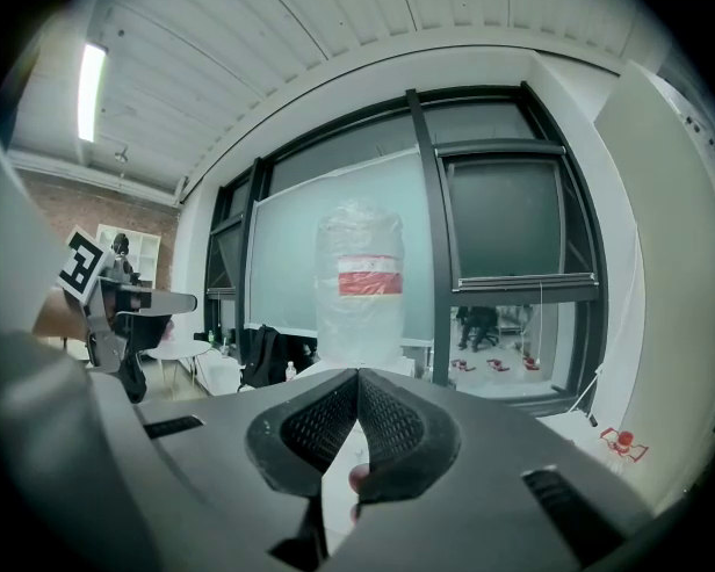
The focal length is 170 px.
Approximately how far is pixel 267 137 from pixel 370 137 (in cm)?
107.1

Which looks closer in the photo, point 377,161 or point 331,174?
point 377,161

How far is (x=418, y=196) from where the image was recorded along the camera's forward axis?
94.8cm

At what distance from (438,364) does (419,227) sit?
743 mm

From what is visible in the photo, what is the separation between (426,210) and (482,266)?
43.9cm

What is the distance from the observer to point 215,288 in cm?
178.0

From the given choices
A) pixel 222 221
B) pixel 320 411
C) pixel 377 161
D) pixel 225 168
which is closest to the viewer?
pixel 320 411

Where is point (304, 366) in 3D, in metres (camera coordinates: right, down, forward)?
(-0.426, 0.647, 1.314)

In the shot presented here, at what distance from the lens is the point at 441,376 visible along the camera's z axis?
0.772 meters

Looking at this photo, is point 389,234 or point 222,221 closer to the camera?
point 389,234

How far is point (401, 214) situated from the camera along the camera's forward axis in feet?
3.250

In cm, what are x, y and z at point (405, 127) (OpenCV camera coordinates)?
(36.9, -122.0, 103.8)

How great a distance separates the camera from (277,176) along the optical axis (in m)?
1.593

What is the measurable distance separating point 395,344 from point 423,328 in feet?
1.768

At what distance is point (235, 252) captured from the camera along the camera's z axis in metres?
1.673

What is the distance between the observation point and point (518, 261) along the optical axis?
0.746 metres

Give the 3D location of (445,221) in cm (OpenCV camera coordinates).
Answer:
(44.4, -32.9, 80.3)

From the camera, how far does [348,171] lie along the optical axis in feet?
3.781

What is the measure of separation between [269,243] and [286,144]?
1.075 m

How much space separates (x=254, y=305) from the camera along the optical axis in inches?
59.25

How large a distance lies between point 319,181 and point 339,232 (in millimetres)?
1117

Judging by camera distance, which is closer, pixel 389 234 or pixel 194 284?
pixel 389 234

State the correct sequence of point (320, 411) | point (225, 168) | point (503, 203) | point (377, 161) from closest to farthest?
1. point (320, 411)
2. point (503, 203)
3. point (377, 161)
4. point (225, 168)
